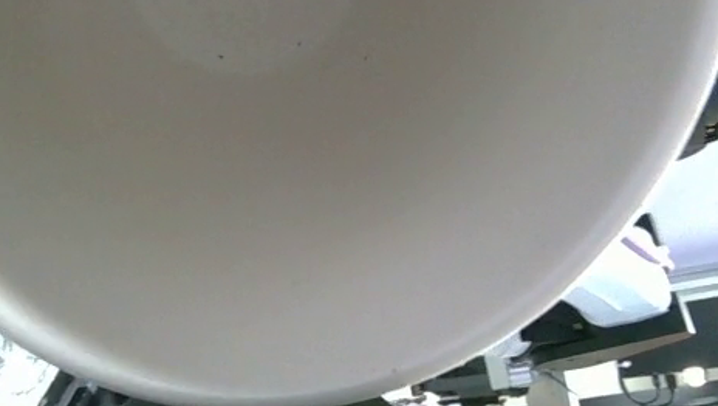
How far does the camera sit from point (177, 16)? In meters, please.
0.132 meters

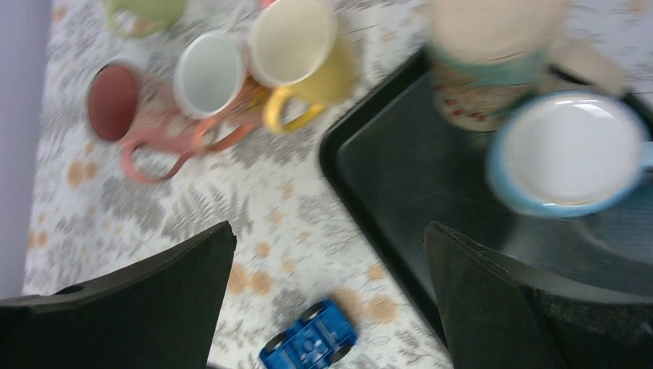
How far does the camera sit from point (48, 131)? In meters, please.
0.592 meters

